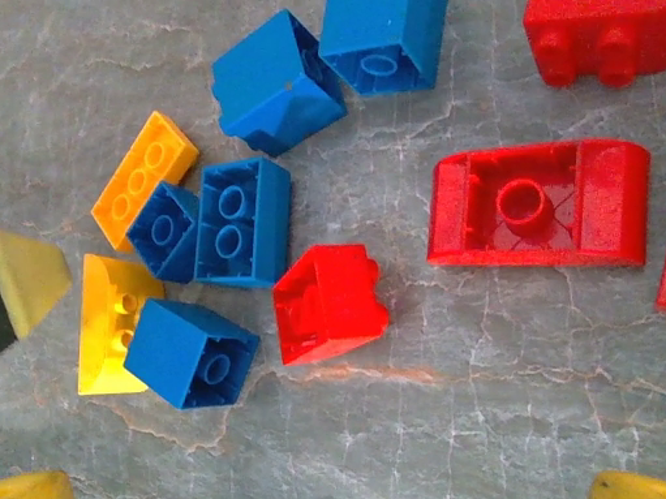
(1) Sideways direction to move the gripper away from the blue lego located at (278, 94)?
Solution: right
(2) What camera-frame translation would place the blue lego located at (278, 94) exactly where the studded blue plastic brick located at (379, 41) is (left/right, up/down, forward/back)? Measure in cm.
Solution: 3.5 cm to the right / 0.9 cm up / 2.0 cm back
